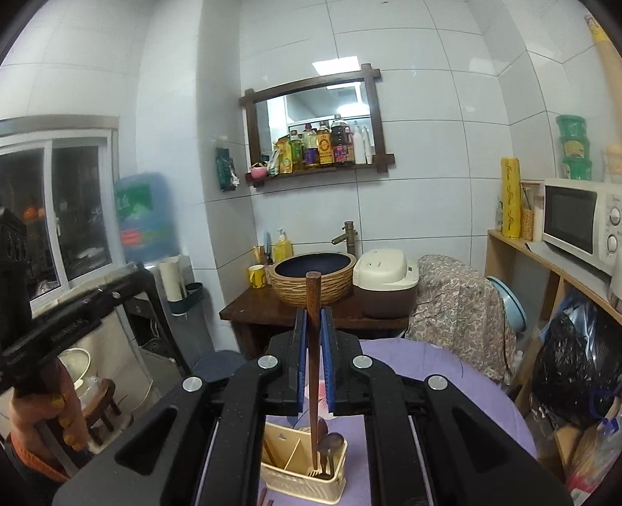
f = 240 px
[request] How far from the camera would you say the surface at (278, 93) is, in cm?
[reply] 108.9
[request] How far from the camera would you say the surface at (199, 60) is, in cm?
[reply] 80.2
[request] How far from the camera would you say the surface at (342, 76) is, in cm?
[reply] 97.6
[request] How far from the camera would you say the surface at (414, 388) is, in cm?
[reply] 6.7
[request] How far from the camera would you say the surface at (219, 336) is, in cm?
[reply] 115.0
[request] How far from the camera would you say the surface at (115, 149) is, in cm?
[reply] 88.2
